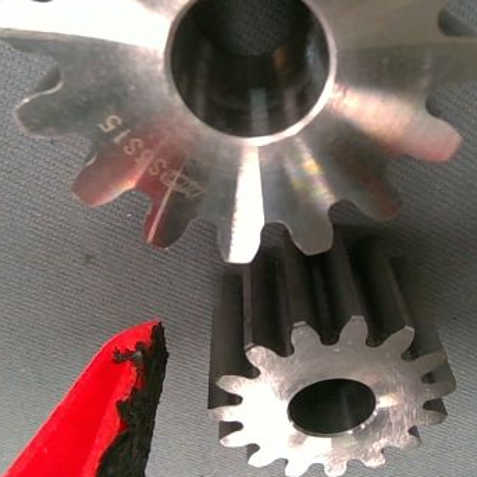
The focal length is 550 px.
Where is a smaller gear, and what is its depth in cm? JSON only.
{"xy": [330, 367], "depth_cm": 8.9}
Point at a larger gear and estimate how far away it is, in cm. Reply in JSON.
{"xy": [246, 34], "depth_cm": 8.3}
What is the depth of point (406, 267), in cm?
10.9
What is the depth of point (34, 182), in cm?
9.5
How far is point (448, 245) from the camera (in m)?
0.109
